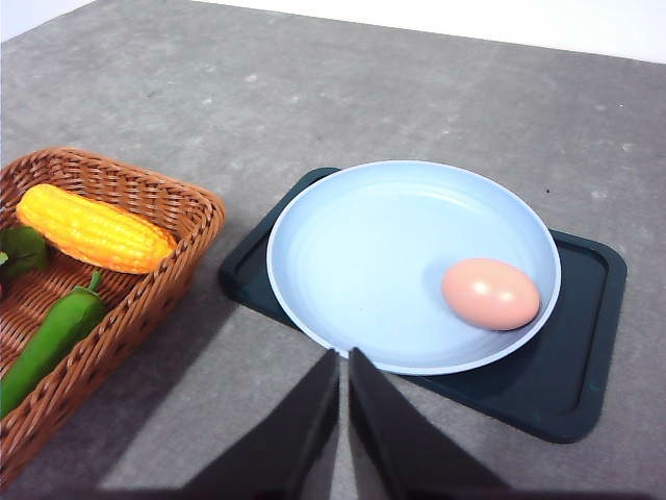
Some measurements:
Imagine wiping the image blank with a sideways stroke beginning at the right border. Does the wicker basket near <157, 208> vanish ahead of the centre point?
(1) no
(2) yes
1

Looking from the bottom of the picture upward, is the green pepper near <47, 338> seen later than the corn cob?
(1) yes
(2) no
2

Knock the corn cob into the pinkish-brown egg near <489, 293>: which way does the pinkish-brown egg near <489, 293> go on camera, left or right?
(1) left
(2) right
2

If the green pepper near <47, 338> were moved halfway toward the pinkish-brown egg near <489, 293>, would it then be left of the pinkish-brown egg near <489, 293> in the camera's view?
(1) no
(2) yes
2

